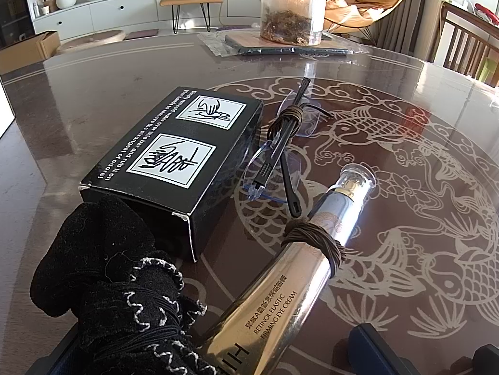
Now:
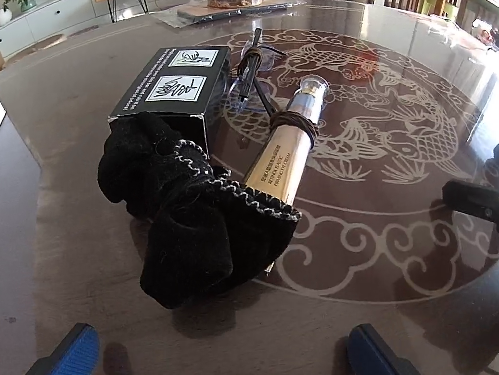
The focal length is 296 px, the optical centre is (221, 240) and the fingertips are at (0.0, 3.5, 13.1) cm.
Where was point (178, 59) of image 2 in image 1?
[192, 109]
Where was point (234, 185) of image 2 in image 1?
[186, 366]
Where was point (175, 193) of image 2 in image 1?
[109, 352]
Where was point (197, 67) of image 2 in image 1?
[209, 128]
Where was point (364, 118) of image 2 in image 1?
[410, 230]
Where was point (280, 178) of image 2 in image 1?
[272, 328]
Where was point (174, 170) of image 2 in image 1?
[112, 323]
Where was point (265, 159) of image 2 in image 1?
[260, 295]
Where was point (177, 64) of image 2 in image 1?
[187, 117]
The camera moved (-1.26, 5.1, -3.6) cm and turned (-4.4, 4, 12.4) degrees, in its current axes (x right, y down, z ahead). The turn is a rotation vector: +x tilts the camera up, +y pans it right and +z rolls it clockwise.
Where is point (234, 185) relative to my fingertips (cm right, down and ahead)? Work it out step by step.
In image 1: (186, 366)
Lens distortion: small
With the camera's turn undone = (186, 366) rotated by (4.4, -4, -12.4) degrees = (191, 348)
Disparity in y = 348 - 185 = 163 px
Pixels from centre = 348 - 240 = 108 px
Depth = (focal length * move down - pixels from centre * move ahead) / disparity = (296 * 5.1 - 108 * (-3.6)) / 163 = (1509.6 - (-388.8)) / 163 = 1898.4 / 163 = 11.6 cm
Right of the camera = (x - centre x) * depth / focal length = (234 - 221) * 11.6 / 296 = 0.5 cm
Down from the camera = (y - centre y) * depth / focal length = (185 - 240) * 11.6 / 296 = -2.2 cm
From the fingertips = (right, down, depth) - fingertips = (0.5, -2.2, 11.6) - (0.0, 3.5, 13.1) = (0.5, -5.7, -1.5) cm
Between the fingers? no
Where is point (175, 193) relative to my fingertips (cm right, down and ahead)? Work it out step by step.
In image 1: (109, 352)
Lens distortion: large, but it mostly cancels out here
With the camera's turn undone = (109, 352) rotated by (4.4, -4, -12.4) degrees = (113, 353)
Disparity in y = 353 - 193 = 160 px
Pixels from centre = 353 - 240 = 113 px
Depth = (focal length * move down - pixels from centre * move ahead) / disparity = (296 * 5.1 - 113 * (-3.6)) / 160 = (1509.6 - (-406.8)) / 160 = 1916.4 / 160 = 12.0 cm
Right of the camera = (x - centre x) * depth / focal length = (175 - 221) * 12.0 / 296 = -1.9 cm
Down from the camera = (y - centre y) * depth / focal length = (193 - 240) * 12.0 / 296 = -1.9 cm
From the fingertips = (right, down, depth) - fingertips = (-1.9, -1.9, 12.0) - (0.0, 3.5, 13.1) = (-1.9, -5.4, -1.1) cm
Between the fingers? no
